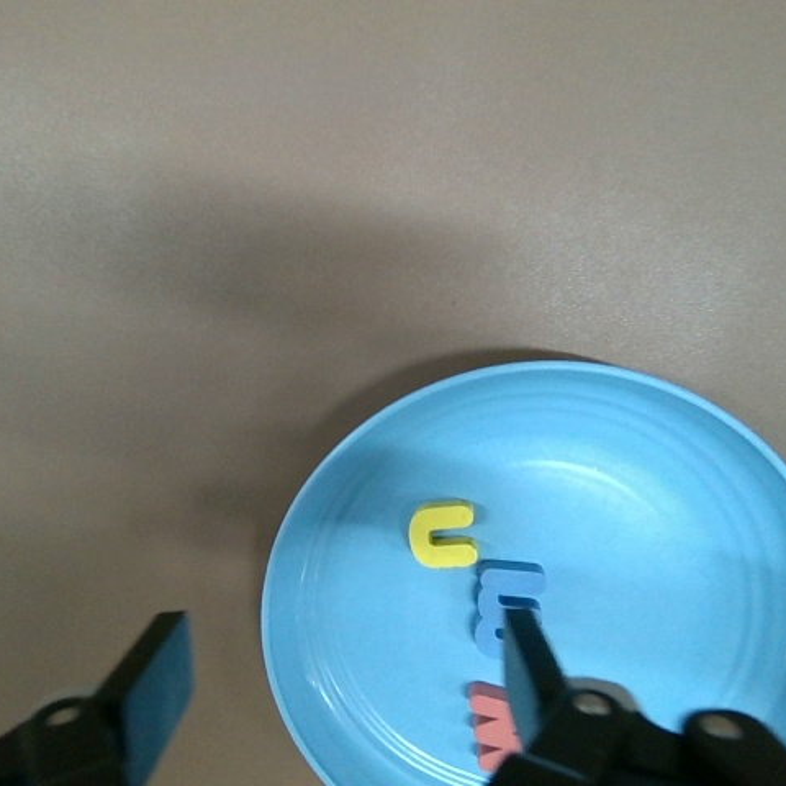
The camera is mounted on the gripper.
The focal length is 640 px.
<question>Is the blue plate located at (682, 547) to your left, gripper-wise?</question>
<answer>no</answer>
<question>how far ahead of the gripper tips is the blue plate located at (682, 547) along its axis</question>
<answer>around 0.063m</answer>
